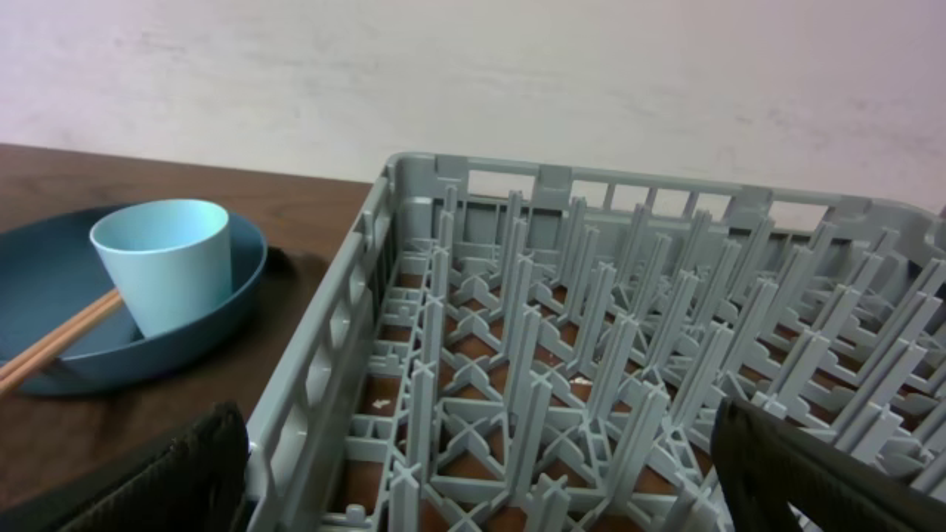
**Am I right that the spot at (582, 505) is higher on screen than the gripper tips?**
No.

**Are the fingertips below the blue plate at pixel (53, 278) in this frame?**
Yes.

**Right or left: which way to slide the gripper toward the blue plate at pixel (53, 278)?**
Confirmed: left.

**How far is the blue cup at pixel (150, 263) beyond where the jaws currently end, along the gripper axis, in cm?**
17.8 cm in the pointing direction.

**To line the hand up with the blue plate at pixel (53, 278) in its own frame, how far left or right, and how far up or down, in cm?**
It's 32.0 cm to the left and 9.0 cm down.

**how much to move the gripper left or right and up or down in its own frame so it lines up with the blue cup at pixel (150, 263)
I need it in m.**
Aligning the claw with the blue cup at pixel (150, 263) in the gripper's frame takes 0.186 m to the left and 0.044 m down.

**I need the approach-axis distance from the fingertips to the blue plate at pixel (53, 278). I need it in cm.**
Around 25.2 cm to go.

